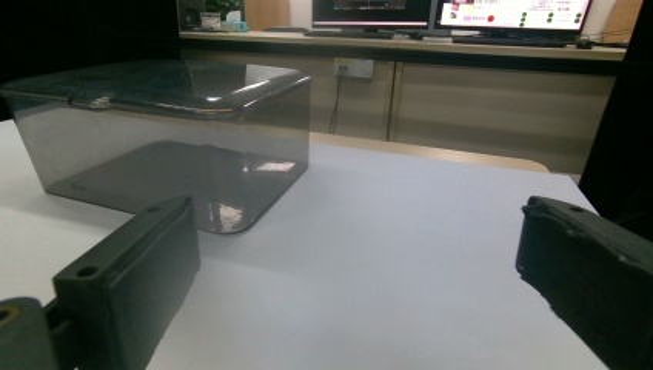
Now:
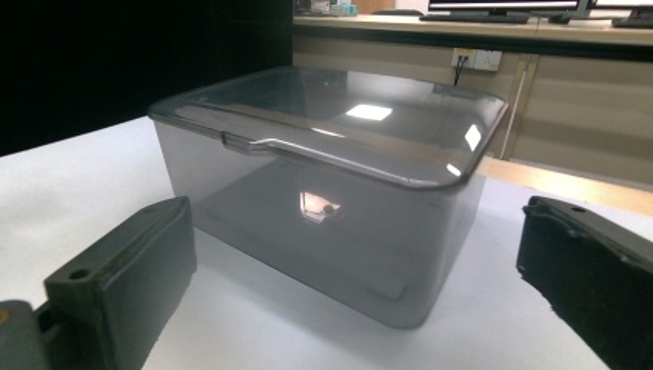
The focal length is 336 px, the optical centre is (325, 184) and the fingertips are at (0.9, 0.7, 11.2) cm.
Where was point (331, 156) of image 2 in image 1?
[152, 102]
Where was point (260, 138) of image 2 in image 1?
[99, 97]
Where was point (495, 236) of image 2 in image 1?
[320, 179]
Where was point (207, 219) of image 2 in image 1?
[72, 190]
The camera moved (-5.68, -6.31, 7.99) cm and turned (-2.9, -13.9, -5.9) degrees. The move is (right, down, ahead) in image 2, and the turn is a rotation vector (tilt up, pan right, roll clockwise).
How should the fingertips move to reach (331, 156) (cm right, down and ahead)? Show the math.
Match in image 1: (152, 102)
Lens distortion: small
With the camera's turn undone = (152, 102) rotated by (2.9, 13.9, 5.9) degrees = (253, 79)
Parallax in x = 253 - 331 = -78 px
Pixels from centre = 253 - 325 = -72 px
Depth = (focal length * move right - pixels from centre * move ahead) / parallax = (336 * (-5.68) - (-72) * 7.99) / (-78) = (-1908.48 - (-575.28)) / (-78) = -1333.2 / (-78) = 17.1 cm
Right of the camera = (x - centre x) * depth / focal length = (331 - 325) * 17.1 / 336 = 0.3 cm
Down from the camera = (y - centre y) * depth / focal length = (156 - 184) * 17.1 / 336 = -1.4 cm
From the fingertips = (right, down, depth) - fingertips = (0.3, -1.4, 17.1) - (0.9, 0.7, 11.2) = (-0.6, -2.1, 5.9) cm
Would the fingertips close on that exact spot? no
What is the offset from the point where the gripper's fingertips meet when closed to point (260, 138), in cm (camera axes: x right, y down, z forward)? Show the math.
Match in image 1: (99, 97)
Lens distortion: small
With the camera's turn undone = (99, 97) rotated by (2.9, 13.9, 5.9) degrees = (210, 73)
Parallax in y = 73 - 138 = -65 px
Pixels from centre = 73 - 184 = -111 px
Depth = (focal length * move down - pixels from centre * move ahead) / parallax = (336 * (-6.31) - (-111) * 7.99) / (-65) = (-2120.16 - (-886.89)) / (-65) = -1233.27 / (-65) = 19.0 cm
Right of the camera = (x - centre x) * depth / focal length = (260 - 325) * 19.0 / 336 = -3.7 cm
Down from the camera = (y - centre y) * depth / focal length = (138 - 184) * 19.0 / 336 = -2.6 cm
From the fingertips = (right, down, depth) - fingertips = (-3.7, -2.6, 19.0) - (0.9, 0.7, 11.2) = (-4.6, -3.3, 7.8) cm
Would the fingertips close on that exact spot? no
